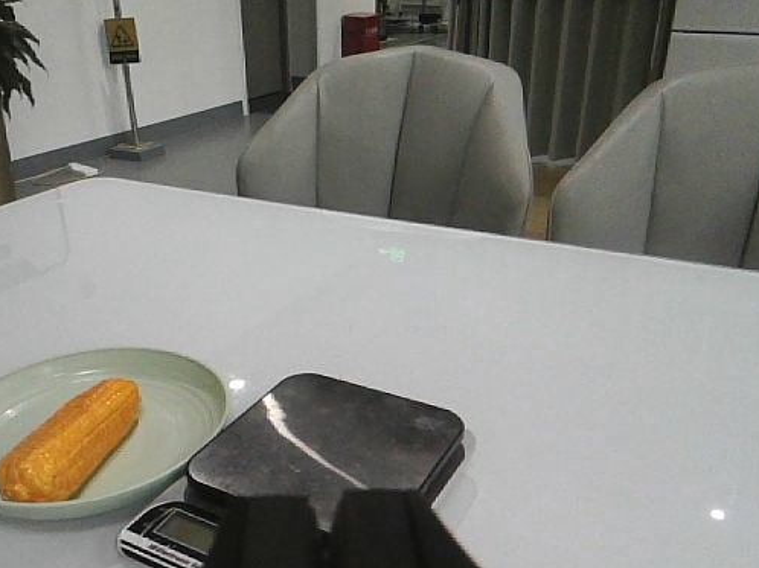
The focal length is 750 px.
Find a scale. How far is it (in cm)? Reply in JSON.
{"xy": [322, 446], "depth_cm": 46.5}
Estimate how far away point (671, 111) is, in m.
1.027
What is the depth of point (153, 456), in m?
0.512
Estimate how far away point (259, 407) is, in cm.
50.5
